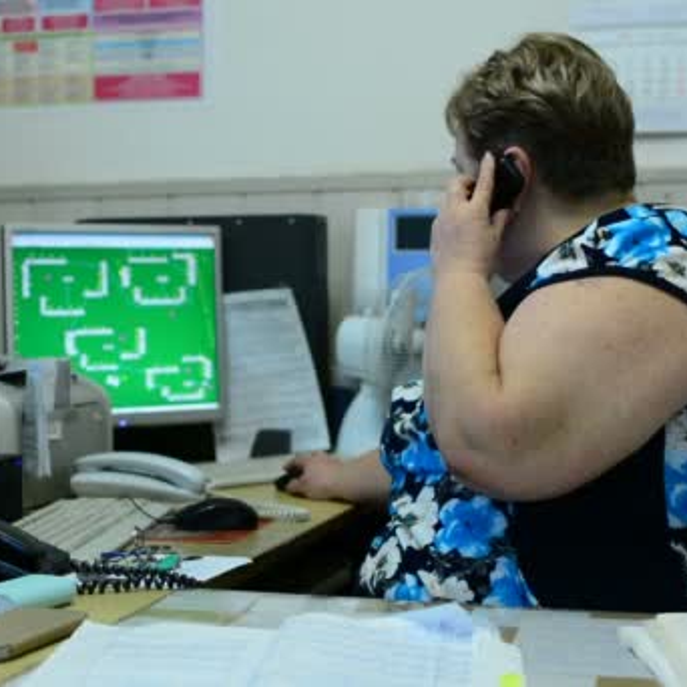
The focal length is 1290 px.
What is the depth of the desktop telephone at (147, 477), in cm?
192.9
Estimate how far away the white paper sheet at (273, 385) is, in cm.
242.8
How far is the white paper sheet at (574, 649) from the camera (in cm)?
104.5
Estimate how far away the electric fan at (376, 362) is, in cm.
219.5
